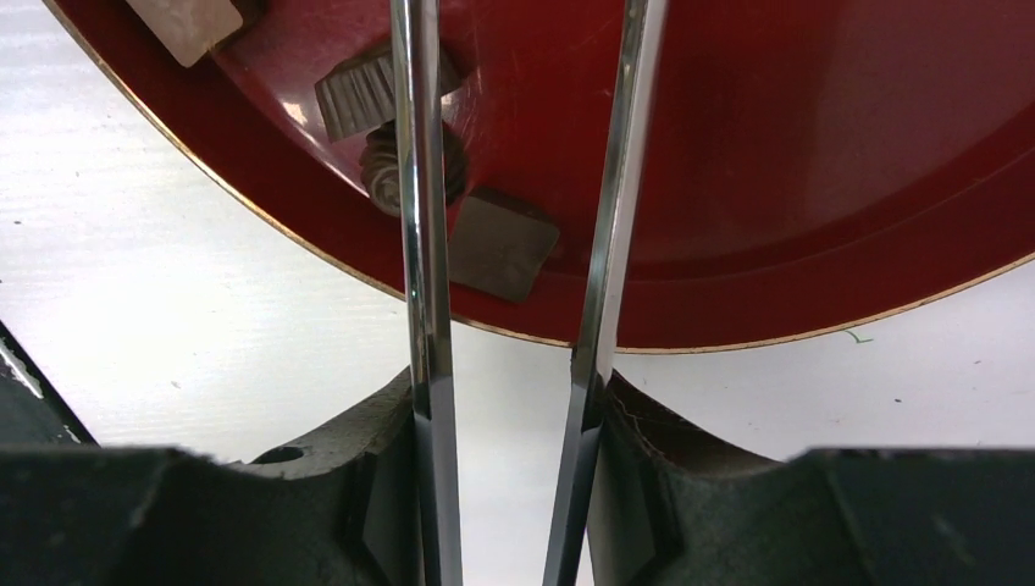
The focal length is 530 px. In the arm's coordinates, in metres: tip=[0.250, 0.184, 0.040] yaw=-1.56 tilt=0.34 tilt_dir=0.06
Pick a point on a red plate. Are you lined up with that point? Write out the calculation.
Red plate: at (839, 202)
Going straight down, the gripper lands at: (509, 340)
Error right in the picture ~ 0.095 m
Error up in the picture ~ 0.036 m
Picture right, in the arm's axes = (cos(yaw), sin(yaw)) = (cos(-1.56), sin(-1.56)) = (0.011, -1.000)
Picture up, in the arm's axes = (-sin(yaw), cos(yaw)) = (1.000, 0.011)
Move = error right * picture right + error up * picture up = 0.095 * (0.011, -1.000) + 0.036 * (1.000, 0.011) = (0.037, -0.095) m
Target = tip + move = (0.250, 0.184) + (0.037, -0.095) = (0.287, 0.089) m
Length of the move = sqrt(0.037**2 + (-0.095)**2) = 0.102 m
Lined up (within 0.02 m)? 0.102 >= 0.02, so no
